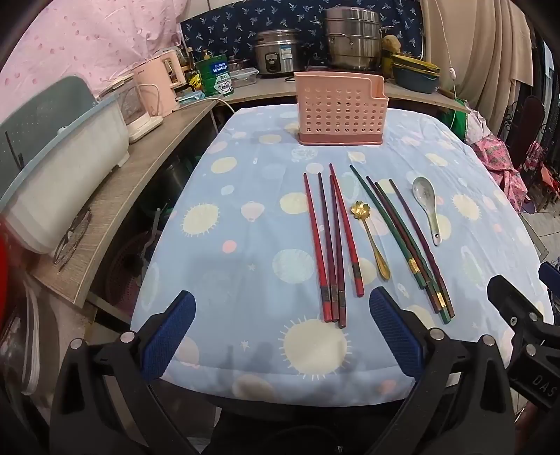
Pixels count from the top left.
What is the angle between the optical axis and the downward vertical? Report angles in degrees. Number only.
39
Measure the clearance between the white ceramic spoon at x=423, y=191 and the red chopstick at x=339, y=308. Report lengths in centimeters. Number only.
13.2
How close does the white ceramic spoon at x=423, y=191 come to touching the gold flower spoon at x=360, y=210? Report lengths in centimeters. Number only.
8.6
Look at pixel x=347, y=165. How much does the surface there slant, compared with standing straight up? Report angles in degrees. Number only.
90
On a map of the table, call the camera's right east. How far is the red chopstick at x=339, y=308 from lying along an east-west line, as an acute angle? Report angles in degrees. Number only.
84
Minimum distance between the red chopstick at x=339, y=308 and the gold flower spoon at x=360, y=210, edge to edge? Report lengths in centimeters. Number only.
1.9
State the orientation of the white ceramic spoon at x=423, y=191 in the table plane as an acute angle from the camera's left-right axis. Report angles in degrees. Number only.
86
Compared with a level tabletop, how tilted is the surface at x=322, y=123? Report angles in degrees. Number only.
89
